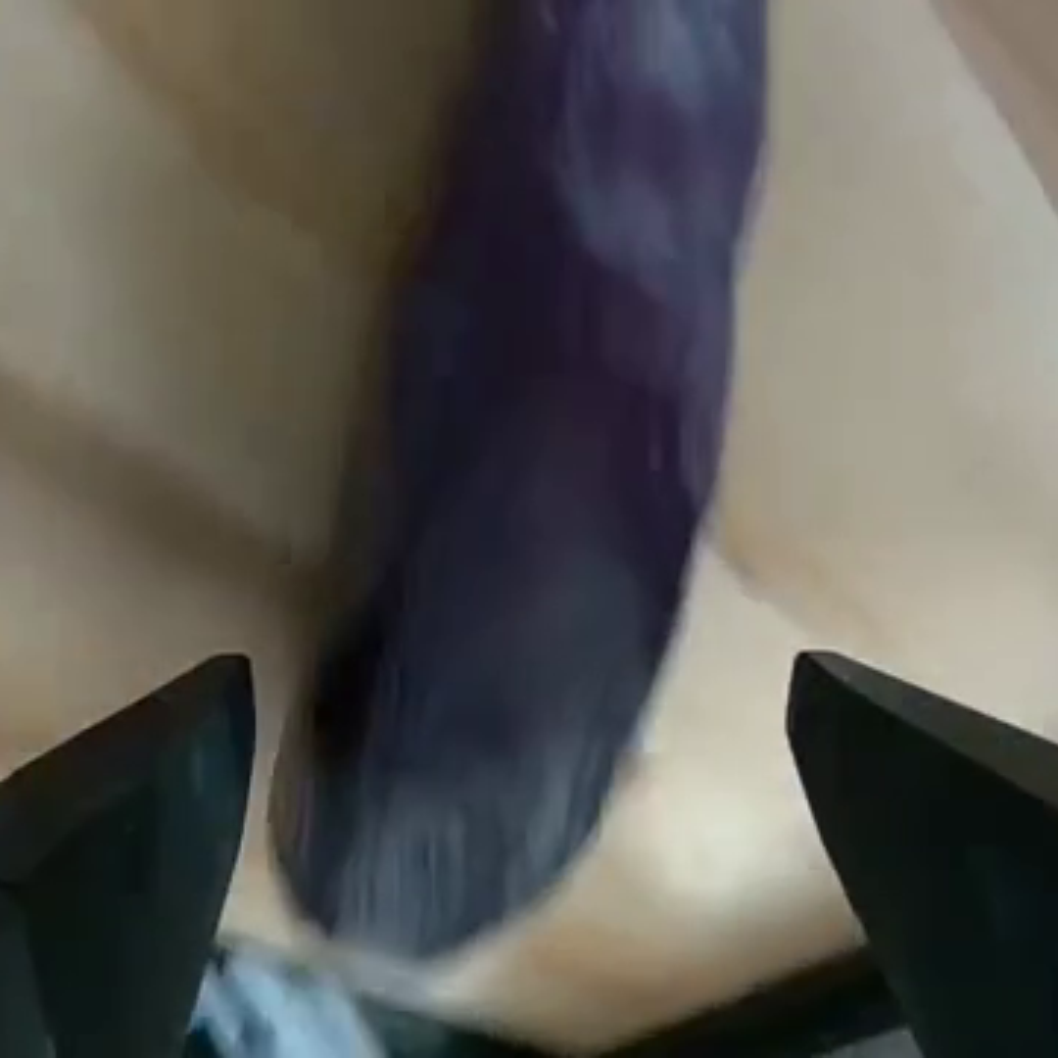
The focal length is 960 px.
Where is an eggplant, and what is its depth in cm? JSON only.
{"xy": [559, 354], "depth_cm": 9.5}
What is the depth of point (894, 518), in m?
0.13
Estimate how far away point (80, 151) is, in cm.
9.4
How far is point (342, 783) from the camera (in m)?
0.12
